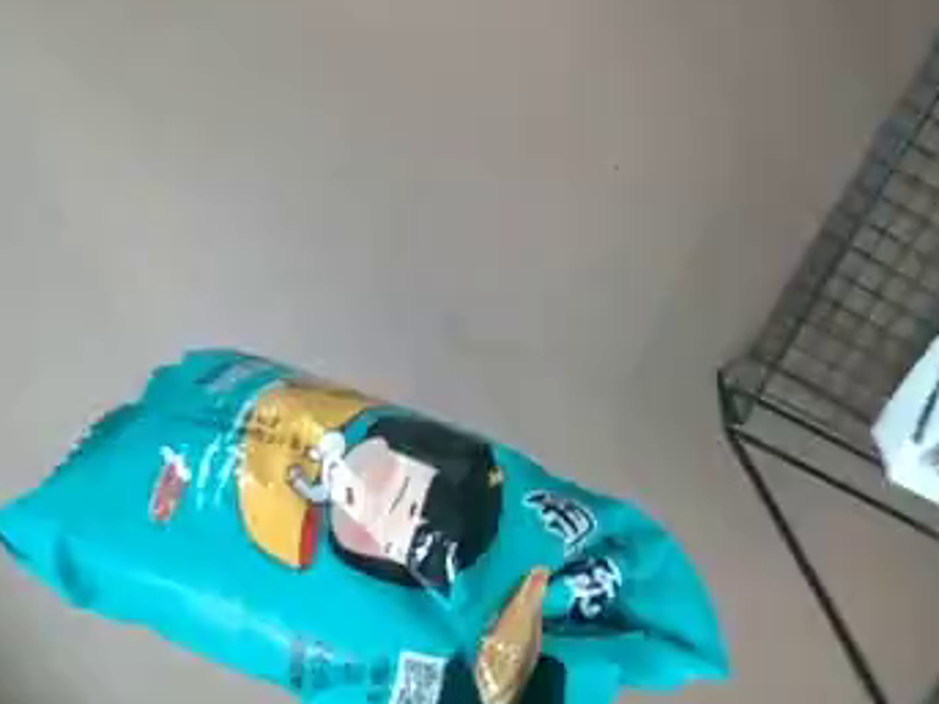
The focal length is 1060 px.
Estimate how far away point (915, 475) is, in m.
0.446
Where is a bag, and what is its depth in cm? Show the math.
Position in the image: (310, 532)
Endpoints: (304, 699), (430, 419)
Size in pixels = √((430 - 304)² + (699 - 419)²) = 307 px
Physical size ≈ 4.3 cm
Distance = focal length × physical size / size in pixels = 1060 × 4.3 / 307 = 14.8 cm
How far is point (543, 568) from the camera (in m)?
0.147
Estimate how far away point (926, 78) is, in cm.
44.5
